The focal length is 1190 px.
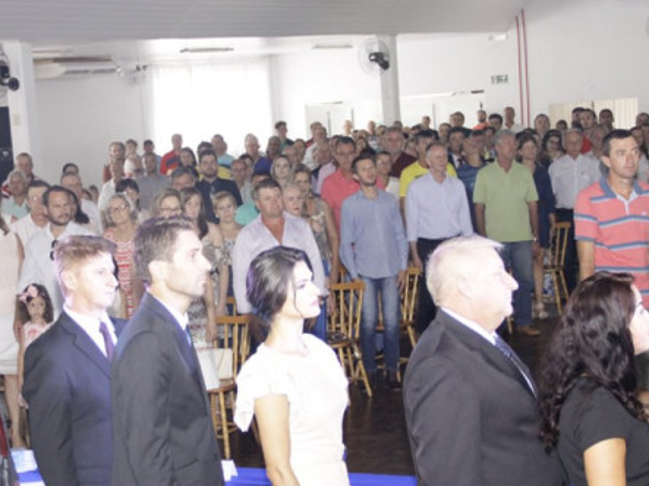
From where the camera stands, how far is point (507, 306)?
2.89m

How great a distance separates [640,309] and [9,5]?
32.8 feet

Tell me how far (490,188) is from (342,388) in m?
6.20

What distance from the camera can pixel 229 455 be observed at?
260 inches

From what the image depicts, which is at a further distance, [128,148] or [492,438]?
[128,148]

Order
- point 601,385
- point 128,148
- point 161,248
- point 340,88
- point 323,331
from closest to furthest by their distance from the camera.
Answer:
point 601,385 < point 161,248 < point 323,331 < point 128,148 < point 340,88

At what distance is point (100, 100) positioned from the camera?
1943 centimetres

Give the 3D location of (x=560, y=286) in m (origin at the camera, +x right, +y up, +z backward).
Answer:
(2.00, -0.37, -10.28)

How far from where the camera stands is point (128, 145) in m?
13.4

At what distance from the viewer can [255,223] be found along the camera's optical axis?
7113mm

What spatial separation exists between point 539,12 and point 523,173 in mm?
10861

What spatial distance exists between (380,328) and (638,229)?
3087 mm

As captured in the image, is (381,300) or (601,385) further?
(381,300)

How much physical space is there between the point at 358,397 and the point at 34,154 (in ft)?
21.5

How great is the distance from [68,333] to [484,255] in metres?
1.24

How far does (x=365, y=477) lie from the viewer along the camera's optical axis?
442 cm

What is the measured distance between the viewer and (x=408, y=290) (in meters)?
8.41

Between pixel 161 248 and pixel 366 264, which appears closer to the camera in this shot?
pixel 161 248

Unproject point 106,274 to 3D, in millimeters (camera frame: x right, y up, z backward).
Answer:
(-627, -90, -3397)

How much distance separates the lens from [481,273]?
2842mm

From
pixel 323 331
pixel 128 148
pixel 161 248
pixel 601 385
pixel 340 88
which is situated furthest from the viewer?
pixel 340 88

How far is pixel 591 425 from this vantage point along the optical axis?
2622 millimetres

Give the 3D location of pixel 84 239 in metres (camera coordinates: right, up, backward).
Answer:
(-0.70, 0.01, -3.46)
